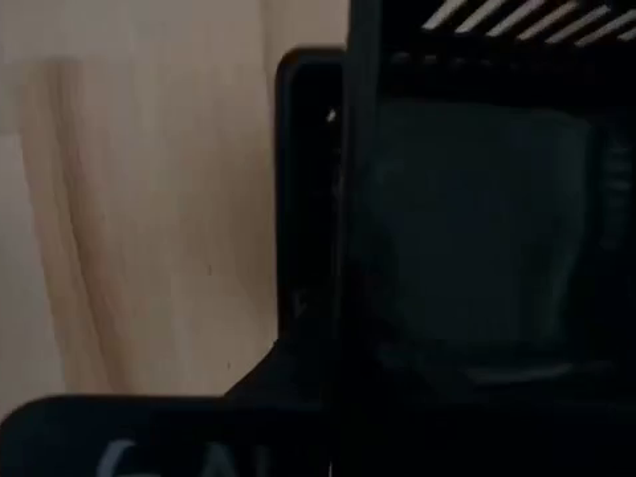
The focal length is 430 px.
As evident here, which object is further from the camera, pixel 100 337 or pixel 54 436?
pixel 100 337

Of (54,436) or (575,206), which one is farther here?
(575,206)

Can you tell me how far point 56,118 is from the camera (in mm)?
152

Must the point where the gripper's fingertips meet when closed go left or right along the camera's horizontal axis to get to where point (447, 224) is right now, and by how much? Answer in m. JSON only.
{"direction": "right", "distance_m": 0.042}

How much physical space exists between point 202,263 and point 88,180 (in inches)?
2.04

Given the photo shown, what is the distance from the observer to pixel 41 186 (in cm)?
15.3

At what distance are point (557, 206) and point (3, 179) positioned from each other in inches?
8.04

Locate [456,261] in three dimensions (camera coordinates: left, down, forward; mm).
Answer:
(-51, 9, 162)

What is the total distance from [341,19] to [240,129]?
0.188 ft

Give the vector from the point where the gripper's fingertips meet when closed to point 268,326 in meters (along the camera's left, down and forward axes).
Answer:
(0.026, 0.016, 0.064)

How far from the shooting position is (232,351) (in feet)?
0.565

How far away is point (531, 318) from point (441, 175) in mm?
66

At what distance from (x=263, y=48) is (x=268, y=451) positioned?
15.6 cm

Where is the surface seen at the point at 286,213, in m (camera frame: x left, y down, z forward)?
(0.009, -0.007, 0.127)

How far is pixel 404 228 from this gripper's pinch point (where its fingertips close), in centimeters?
6.0

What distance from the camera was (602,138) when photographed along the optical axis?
6.25 inches

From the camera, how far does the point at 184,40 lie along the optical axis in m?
0.157

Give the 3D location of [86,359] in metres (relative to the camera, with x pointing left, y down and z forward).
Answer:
(0.090, 0.047, 0.163)

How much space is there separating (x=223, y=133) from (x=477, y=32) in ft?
0.303

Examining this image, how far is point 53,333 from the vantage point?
0.159 metres

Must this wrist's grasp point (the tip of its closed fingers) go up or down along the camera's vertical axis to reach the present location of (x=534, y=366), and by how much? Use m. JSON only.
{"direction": "down", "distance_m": 0.029}

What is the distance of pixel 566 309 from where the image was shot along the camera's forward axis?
16.7cm

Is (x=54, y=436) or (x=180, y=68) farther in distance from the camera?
(x=180, y=68)

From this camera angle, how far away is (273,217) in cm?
16.9

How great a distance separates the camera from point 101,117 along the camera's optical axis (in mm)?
155
